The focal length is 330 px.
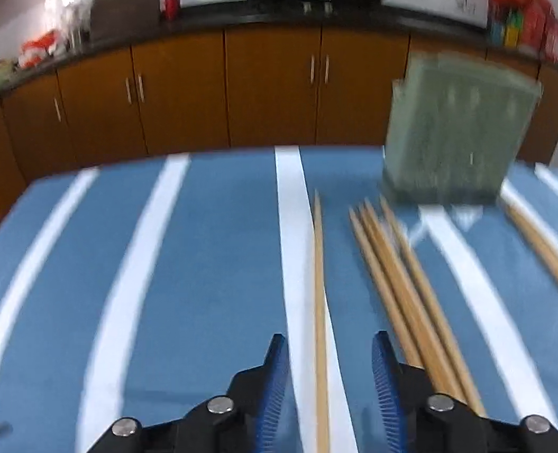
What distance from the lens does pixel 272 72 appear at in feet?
4.046

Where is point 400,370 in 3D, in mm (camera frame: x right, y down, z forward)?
(36, 44, 87)

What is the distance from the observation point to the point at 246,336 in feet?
0.637

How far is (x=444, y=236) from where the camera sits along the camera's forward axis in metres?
0.264

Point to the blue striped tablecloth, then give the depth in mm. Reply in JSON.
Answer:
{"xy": [205, 287], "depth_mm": 227}

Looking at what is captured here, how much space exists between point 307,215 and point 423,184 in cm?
11.2

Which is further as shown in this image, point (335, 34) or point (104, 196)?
point (335, 34)

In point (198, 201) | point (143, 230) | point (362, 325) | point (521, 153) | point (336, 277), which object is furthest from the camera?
point (521, 153)

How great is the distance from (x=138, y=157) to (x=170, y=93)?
33.7 centimetres

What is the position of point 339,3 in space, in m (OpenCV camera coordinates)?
(0.237, -1.083, 1.289)

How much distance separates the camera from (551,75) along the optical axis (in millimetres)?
1186

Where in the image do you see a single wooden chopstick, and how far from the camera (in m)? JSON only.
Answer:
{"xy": [317, 261], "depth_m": 0.242}

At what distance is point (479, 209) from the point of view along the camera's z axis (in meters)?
0.296

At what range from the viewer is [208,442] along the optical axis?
2.43 inches

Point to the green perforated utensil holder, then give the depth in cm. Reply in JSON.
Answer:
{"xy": [459, 134], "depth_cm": 24.5}

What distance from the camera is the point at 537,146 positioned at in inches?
58.20

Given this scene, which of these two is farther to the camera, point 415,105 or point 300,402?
point 415,105

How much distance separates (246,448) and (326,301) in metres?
0.156

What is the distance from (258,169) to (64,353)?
26.4cm

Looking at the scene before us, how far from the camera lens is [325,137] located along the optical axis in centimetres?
143.9
